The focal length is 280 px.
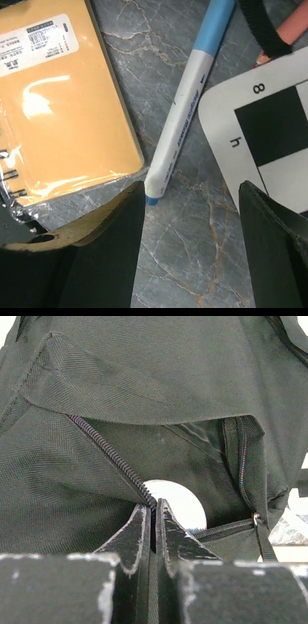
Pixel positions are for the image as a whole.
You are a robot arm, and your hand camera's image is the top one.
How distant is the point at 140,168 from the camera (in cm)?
16.8

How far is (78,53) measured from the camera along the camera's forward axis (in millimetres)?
158

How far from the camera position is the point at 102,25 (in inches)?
6.30

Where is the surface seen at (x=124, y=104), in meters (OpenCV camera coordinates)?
(-0.016, -0.028, 0.163)

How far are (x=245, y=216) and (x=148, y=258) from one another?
0.085 m

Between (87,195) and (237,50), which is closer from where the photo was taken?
(237,50)

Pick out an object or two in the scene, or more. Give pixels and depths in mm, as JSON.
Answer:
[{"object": "pink pen", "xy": [299, 18], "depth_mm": 134}, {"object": "blue-and-white pen", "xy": [185, 122], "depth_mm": 154}, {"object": "orange spiral notebook", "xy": [46, 97], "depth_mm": 165}, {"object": "black strap", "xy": [261, 29], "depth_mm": 144}]

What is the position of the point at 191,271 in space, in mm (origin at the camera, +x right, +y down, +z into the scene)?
(25, 78, 182)

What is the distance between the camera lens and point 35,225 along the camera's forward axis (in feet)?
0.638

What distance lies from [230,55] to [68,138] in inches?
4.06

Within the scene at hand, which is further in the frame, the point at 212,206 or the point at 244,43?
the point at 212,206

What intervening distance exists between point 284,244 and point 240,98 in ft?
0.329

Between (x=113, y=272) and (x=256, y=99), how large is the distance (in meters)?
0.116

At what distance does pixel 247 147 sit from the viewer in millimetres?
158

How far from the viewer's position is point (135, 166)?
167 millimetres

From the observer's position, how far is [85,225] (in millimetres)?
90

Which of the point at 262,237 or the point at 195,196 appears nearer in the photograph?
the point at 262,237

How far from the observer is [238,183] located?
16.3 cm
